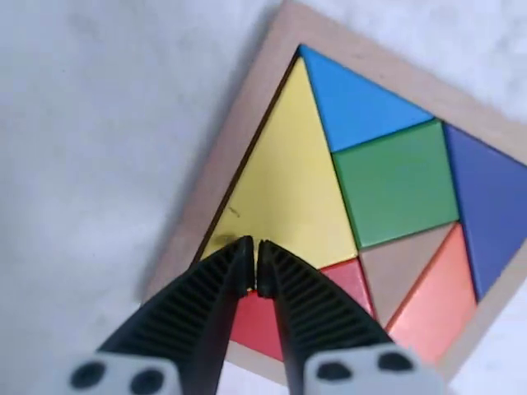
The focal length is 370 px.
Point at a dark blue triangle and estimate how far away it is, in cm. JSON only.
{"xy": [489, 178], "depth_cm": 12.2}
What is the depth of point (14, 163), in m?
0.13
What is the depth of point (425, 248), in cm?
12.7
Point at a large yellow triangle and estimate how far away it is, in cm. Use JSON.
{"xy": [286, 202], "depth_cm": 12.5}
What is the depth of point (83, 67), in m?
0.12
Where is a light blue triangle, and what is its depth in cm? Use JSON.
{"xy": [359, 111], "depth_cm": 11.7}
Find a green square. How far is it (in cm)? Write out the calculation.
Location: (394, 177)
Edge pixels: (345, 200), (449, 168)
Size in pixels = √((449 - 345)² + (200 - 168)²) = 109 px
Actual size ≈ 3.5 cm
Distance from the camera = focal length · actual size / size in pixels = 370 · 3.5 / 109 = 11.9 cm
